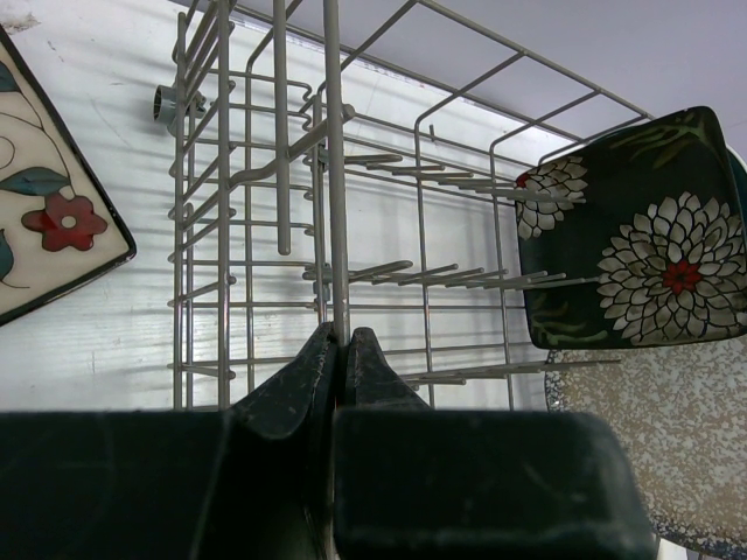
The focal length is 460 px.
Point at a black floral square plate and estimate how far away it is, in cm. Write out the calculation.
Pixel: (657, 236)
Endpoints: (619, 131), (642, 346)
Size in the image = √((642 − 619)² + (346 − 131)²) = 216 px
Physical size ≈ 19.4 cm
Depth = focal length × physical size / size in the image = 460 × 19.4 / 216 = 41.3 cm
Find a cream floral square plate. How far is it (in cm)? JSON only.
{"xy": [63, 233], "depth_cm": 28.7}
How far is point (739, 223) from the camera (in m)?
0.345
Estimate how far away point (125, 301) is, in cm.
31.1
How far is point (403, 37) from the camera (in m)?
0.451
